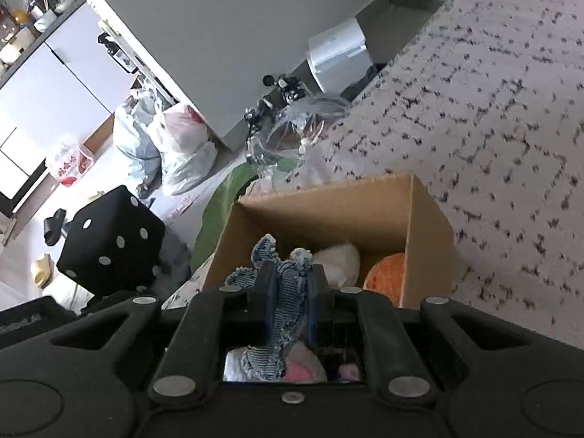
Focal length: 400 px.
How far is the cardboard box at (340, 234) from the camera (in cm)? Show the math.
Actual size ≈ 17.4 cm
Edge pixels: (226, 223), (453, 245)
Size in pixels = sqrt((453 - 226)^2 + (245 - 223)^2) = 228 px
Depth = focal length * actual size / size in pixels = 400 * 17.4 / 228 = 30.5 cm
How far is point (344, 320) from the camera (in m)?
0.09
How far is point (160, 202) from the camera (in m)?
1.46
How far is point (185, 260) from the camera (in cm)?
117.8
